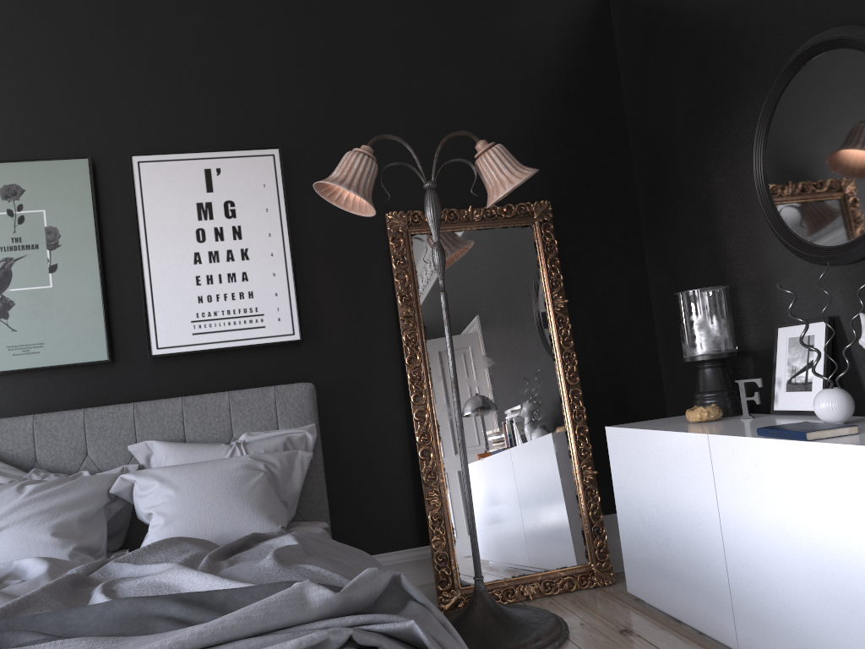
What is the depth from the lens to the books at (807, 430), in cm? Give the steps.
Opposite edges: (756, 430), (858, 430)
Actual span across the line of sight ≈ 34.7 cm
Apparent span = 858 - 756 = 102 px
Focal length ≈ 750 px
Depth = focal length × actual span / apparent span = 750 × 34.7 / 102 = 255.1 cm
